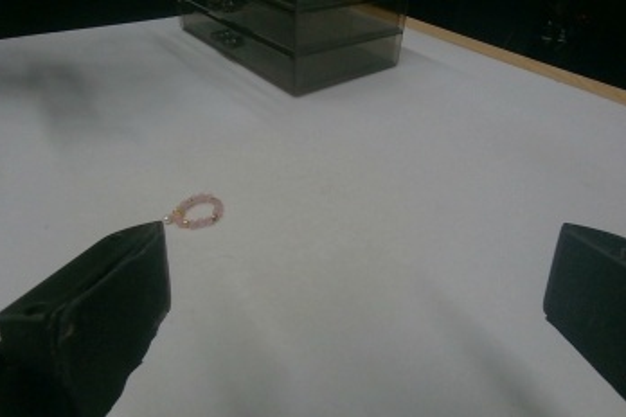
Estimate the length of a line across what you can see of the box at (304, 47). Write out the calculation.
Physical size ≈ 19.4 cm
Endpoints: (213, 47), (400, 47)
Size in the image = 400 − 213 = 187 px
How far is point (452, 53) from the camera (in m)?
0.433
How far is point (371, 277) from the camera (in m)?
0.194
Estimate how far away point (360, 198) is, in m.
0.240
